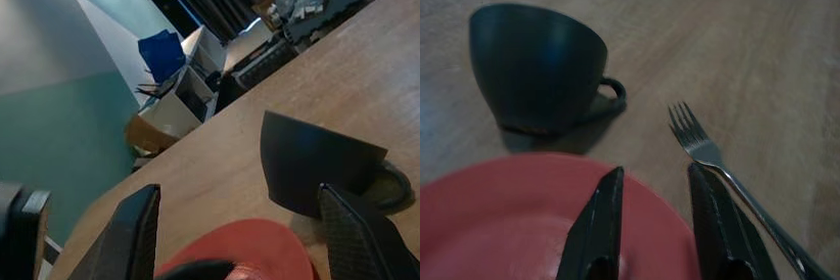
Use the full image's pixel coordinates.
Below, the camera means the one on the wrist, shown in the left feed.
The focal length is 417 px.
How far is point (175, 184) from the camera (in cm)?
57.4
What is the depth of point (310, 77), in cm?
52.6
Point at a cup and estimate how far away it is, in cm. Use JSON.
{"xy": [313, 166], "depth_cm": 27.4}
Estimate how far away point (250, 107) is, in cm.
59.5
